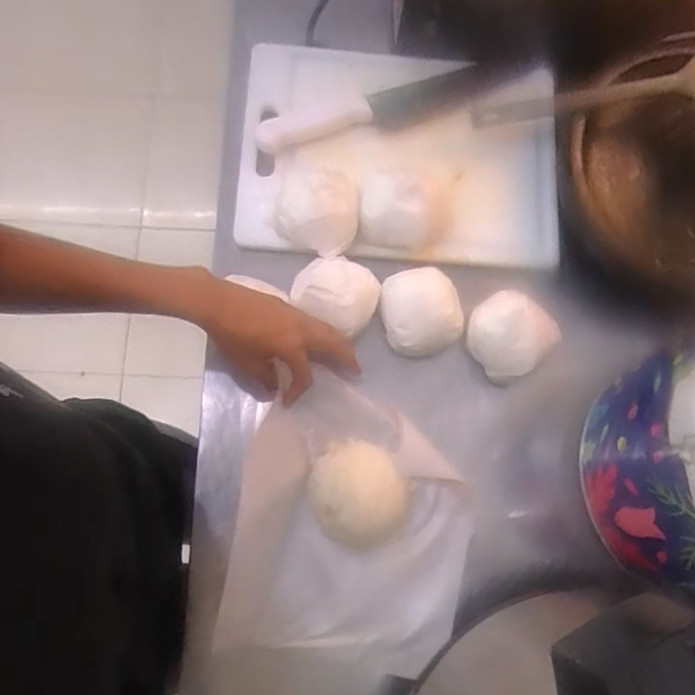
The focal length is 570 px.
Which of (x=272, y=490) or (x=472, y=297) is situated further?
(x=472, y=297)

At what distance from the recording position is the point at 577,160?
0.577 meters

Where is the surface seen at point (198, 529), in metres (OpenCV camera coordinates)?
(-0.141, 0.172, 0.532)

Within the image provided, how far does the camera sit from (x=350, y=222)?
1.856 ft

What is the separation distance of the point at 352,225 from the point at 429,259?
0.096 meters

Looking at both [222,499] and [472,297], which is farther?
[472,297]

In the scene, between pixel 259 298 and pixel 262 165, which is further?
pixel 262 165

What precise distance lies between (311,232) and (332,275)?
0.167 ft

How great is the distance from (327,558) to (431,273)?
0.964ft

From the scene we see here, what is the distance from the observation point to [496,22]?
61.4 centimetres

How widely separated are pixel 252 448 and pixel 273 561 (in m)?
0.107

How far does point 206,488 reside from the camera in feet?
1.758

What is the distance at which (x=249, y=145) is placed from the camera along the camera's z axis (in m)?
0.584

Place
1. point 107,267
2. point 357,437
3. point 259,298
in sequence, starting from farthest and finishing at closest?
point 357,437 > point 259,298 > point 107,267

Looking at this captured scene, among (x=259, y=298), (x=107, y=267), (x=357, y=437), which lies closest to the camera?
(x=107, y=267)

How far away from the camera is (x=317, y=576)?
527mm

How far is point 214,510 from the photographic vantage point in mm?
531

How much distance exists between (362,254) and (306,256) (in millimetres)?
59

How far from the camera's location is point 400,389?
23.23 inches

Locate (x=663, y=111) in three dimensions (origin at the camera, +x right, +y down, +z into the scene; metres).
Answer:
(0.330, -0.246, 0.603)

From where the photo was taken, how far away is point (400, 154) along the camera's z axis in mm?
641

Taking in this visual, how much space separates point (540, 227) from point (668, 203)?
0.436 feet

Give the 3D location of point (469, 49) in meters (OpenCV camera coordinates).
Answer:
(0.135, -0.331, 0.640)
